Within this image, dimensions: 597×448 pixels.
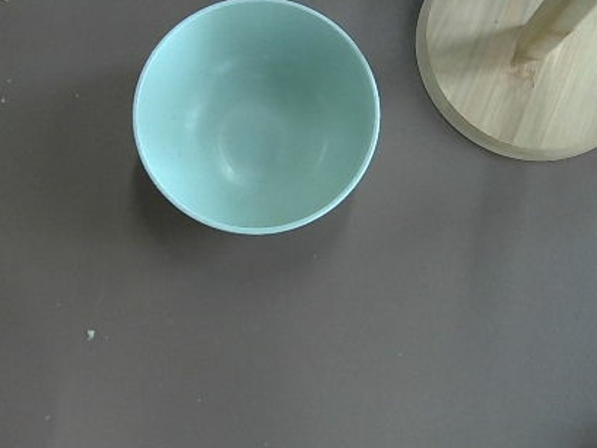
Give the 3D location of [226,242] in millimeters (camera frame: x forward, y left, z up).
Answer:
(414, 44, -11)

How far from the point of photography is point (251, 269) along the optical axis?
0.41m

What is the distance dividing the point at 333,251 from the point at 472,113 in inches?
4.76

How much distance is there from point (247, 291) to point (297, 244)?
0.04m

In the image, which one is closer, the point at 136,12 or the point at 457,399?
the point at 457,399

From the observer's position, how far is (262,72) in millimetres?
405

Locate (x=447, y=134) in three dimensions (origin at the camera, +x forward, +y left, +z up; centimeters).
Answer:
(42.2, -9.4, 5.6)

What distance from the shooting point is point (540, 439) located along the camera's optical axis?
398 millimetres

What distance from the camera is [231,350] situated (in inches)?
15.97

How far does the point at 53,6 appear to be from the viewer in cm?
43.4

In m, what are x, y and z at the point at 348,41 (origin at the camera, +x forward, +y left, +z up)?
(0.369, -0.027, 0.101)

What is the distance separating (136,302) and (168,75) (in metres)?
0.14

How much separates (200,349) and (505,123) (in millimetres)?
230

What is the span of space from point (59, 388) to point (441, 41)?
31.2 cm

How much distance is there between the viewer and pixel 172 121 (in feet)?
1.28

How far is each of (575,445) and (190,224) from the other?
0.864 feet

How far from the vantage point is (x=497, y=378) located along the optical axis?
40.3 centimetres

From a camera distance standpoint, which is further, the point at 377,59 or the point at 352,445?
the point at 377,59

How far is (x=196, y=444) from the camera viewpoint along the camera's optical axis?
39.9 centimetres

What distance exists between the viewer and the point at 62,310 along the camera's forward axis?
1.342 ft
